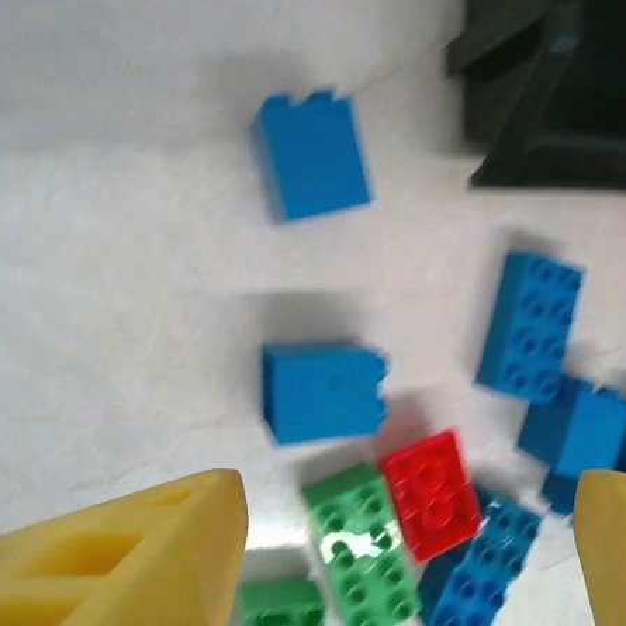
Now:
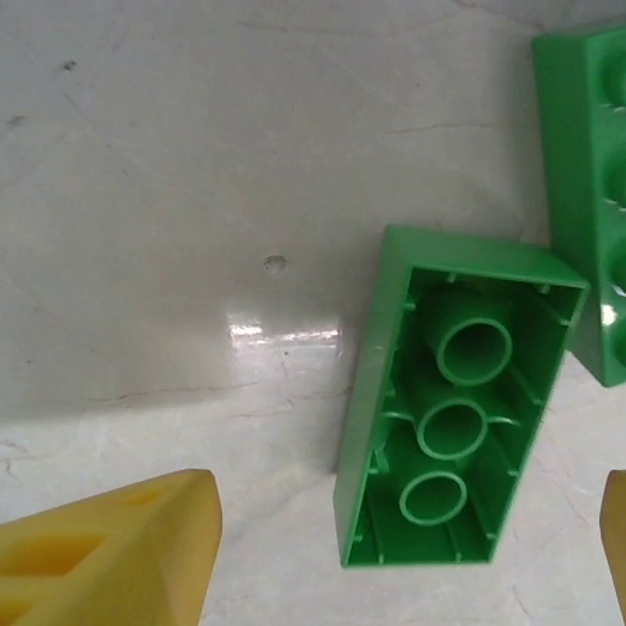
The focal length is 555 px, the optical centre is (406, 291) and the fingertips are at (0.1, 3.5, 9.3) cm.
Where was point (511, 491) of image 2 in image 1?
out of view
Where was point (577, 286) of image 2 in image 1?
[321, 606]
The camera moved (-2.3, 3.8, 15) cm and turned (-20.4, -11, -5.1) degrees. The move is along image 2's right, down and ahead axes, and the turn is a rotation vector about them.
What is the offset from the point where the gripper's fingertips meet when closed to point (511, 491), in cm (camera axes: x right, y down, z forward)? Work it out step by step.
Match in image 1: out of view, so can't triangulate
Estimated depth ≈ 10.5 cm
Right of the camera = (x - centre x) · depth / focal length = (511 - 406) · 10.5 / 555 = 2.0 cm
Down from the camera = (y - centre y) · depth / focal length = (491 - 291) · 10.5 / 555 = 3.8 cm
From the fingertips = (right, down, depth) - fingertips = (2.0, 3.8, 10.5) - (0.1, 3.5, 9.3) = (1.9, 0.3, 1.2) cm
Between the fingers? maybe
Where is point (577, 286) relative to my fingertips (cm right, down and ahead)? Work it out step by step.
Match in image 1: (321, 606)
Lens distortion: small
Corrected for the turn = (321, 606) rotated by (20.4, 11, 5.1) degrees = (417, 375)
Shift in x = 417 - 577 = -160 px
Pixels from centre = 417 - 406 = 11 px
Depth = (focal length · move right - pixels from centre · move ahead) / shift = (555 · (-2.3) - 11 · 15) / (-160) = (-1276.5 - 165) / (-160) = -1441.5 / (-160) = 9.0 cm
Right of the camera = (x - centre x) · depth / focal length = (577 - 406) · 9.0 / 555 = 2.8 cm
Down from the camera = (y - centre y) · depth / focal length = (286 - 291) · 9.0 / 555 = -0.1 cm
From the fingertips = (right, down, depth) - fingertips = (2.8, -0.1, 9.0) - (0.1, 3.5, 9.3) = (2.7, -3.6, -0.3) cm
Between the fingers? no
